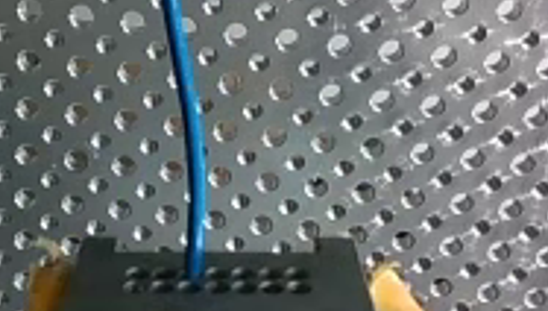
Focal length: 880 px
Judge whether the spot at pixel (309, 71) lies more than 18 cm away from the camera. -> yep
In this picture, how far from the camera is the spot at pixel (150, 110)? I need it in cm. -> About 35.0 cm.
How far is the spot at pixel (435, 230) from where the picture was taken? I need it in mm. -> 375 mm from the camera.
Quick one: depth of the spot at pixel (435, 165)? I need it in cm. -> The camera is 36.4 cm from the spot at pixel (435, 165).
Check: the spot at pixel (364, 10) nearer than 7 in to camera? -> nope
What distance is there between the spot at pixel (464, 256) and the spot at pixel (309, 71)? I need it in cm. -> It comes to 10.6 cm.
